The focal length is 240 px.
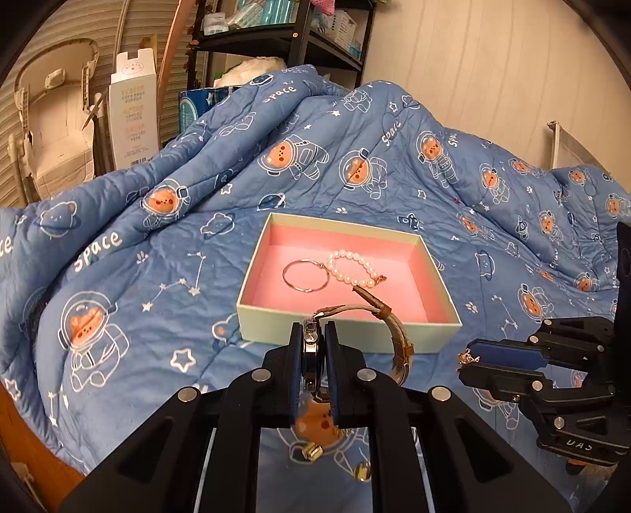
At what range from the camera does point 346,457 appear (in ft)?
0.445

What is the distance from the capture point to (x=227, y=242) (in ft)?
0.986

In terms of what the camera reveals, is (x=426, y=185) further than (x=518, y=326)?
Yes

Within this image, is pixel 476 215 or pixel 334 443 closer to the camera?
pixel 334 443

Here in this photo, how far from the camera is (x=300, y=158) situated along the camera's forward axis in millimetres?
363

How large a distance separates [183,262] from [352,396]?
25.3 cm

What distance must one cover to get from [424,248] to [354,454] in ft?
0.791

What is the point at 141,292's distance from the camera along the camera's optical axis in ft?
0.675

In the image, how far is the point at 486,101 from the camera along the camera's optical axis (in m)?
0.825

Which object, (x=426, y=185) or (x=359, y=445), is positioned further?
(x=426, y=185)

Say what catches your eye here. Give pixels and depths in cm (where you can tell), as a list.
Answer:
- pale green box (347,336): 19.4 cm
- pearl bracelet (352,268)
- silver bangle (305,275)
- wristwatch (396,336): 12.2 cm
- white carton (133,115): 33.7 cm
- black shelf (299,35)

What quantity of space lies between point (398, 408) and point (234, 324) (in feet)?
0.601

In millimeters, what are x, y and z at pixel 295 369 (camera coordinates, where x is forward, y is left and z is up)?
(85, 7, -39)

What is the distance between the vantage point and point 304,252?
1.028ft

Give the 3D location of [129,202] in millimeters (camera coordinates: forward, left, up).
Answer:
(249, 252, 86)

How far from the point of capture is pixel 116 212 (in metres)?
0.230

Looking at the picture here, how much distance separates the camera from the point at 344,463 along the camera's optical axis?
13.2 cm

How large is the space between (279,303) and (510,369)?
0.694 ft
